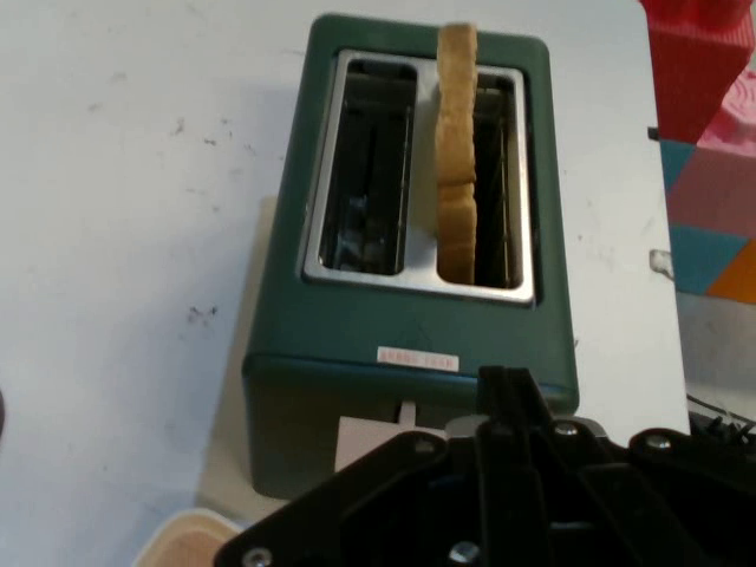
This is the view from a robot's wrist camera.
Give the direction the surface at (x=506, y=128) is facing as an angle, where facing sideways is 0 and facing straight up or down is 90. 10°
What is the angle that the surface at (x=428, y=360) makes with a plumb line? 86°
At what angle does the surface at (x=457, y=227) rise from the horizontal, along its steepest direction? 78°
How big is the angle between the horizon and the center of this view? 56°
